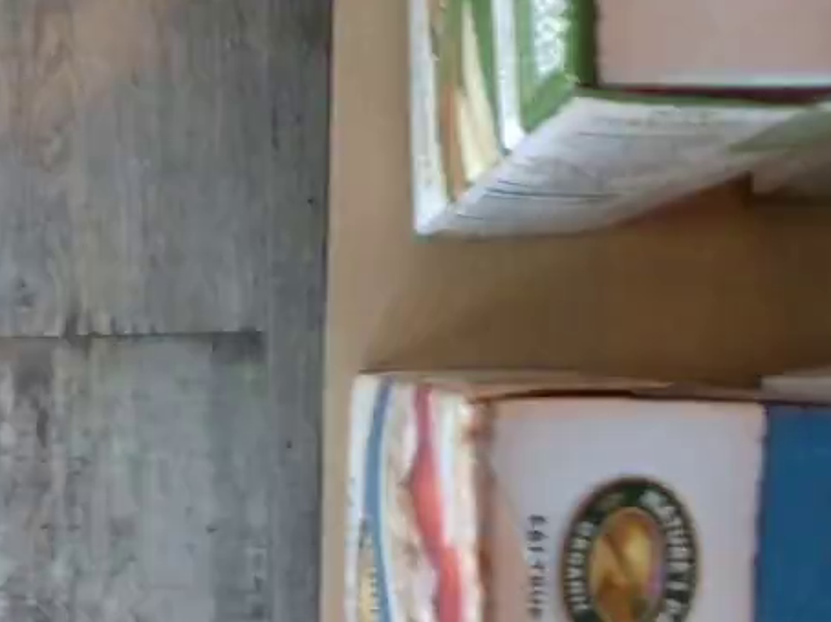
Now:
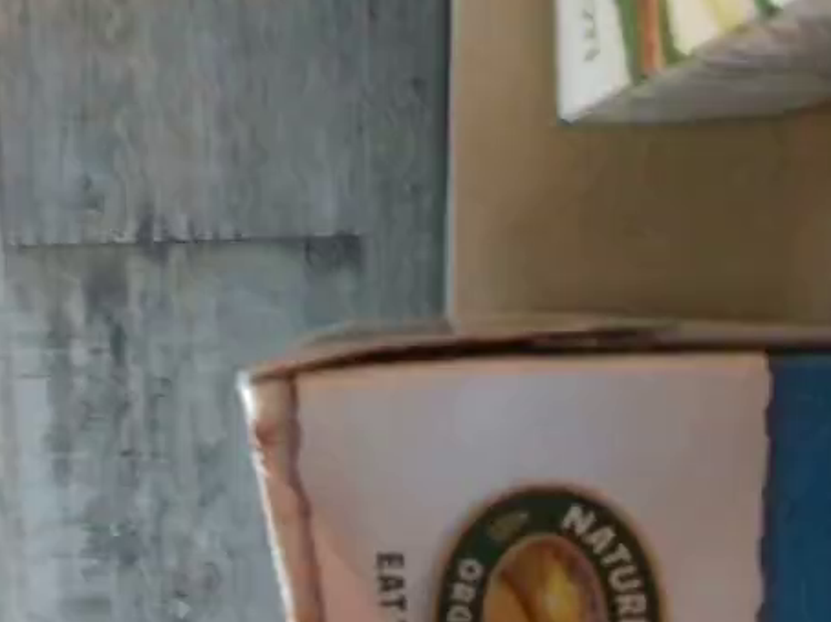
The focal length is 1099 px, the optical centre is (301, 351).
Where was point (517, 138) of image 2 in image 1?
[382, 249]
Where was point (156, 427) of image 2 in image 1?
[74, 502]
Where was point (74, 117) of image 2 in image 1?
[12, 227]
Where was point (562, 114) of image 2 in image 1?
[417, 228]
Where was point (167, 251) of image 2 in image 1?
[90, 345]
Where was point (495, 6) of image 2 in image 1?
[363, 142]
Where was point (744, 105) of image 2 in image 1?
[552, 225]
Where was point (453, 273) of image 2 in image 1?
[329, 362]
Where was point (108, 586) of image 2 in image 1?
out of view
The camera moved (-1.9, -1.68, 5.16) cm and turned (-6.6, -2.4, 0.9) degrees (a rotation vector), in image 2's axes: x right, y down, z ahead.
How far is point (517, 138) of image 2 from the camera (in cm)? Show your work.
Match in image 1: (382, 249)
Lens distortion: small
With the camera's turn undone = (382, 249) rotated by (6.6, 2.4, -0.9) degrees = (428, 117)
Shift in x = 428 - 517 = -89 px
Pixels from centre = 428 - 301 = 127 px
Depth = (focal length × move right - pixels from centre × move ahead) / shift = (1099 × (-1.9) - 127 × 5.16) / (-89) = (-2088.1 - 655.32) / (-89) = -2743.42 / (-89) = 30.8 cm
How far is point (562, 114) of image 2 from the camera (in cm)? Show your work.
Match in image 1: (417, 228)
Lens distortion: small
With the camera's turn undone = (417, 228) rotated by (6.6, 2.4, -0.9) degrees = (464, 94)
Shift in x = 464 - 562 = -98 px
Pixels from centre = 464 - 301 = 163 px
Depth = (focal length × move right - pixels from centre × move ahead) / shift = (1099 × (-1.9) - 163 × 5.16) / (-98) = (-2088.1 - 841.08) / (-98) = -2929.18 / (-98) = 29.9 cm
